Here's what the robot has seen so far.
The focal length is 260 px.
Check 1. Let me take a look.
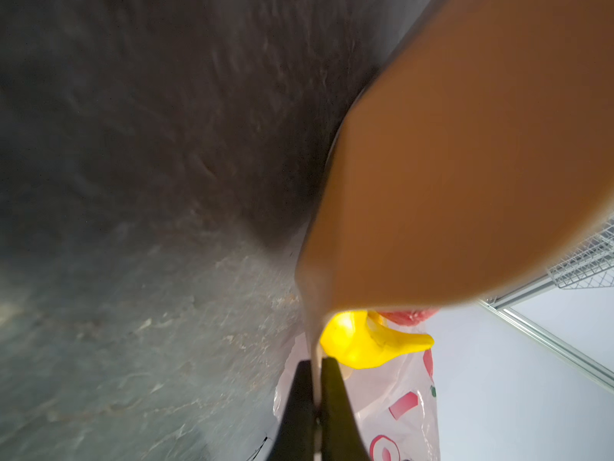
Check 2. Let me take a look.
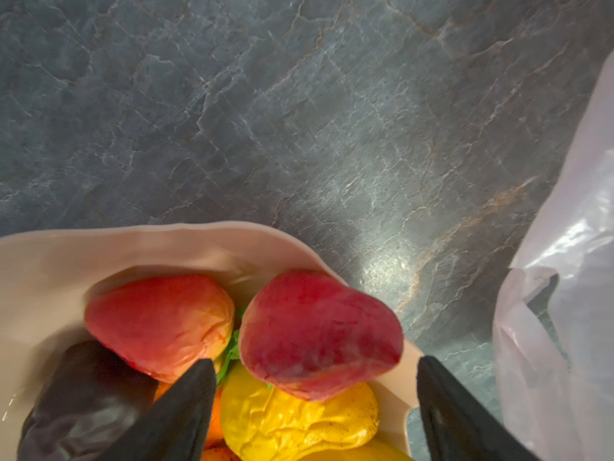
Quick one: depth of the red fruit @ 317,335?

0.088 meters

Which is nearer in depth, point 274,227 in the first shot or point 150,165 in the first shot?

point 150,165 in the first shot

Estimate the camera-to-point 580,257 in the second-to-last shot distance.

0.532 meters

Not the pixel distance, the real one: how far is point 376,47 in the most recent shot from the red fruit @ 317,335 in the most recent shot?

0.139 meters

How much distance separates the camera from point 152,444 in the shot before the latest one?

0.138 meters

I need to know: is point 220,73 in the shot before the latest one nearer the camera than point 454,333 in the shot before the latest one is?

yep

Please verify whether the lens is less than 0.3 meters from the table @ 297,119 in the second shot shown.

yep

